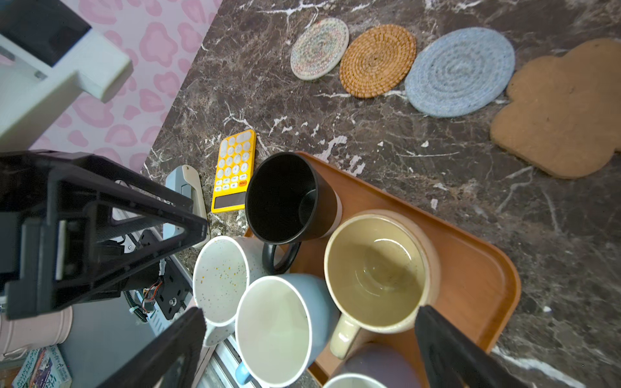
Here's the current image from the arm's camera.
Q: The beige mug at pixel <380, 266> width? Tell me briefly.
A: Around 89 millimeters, I'd say.
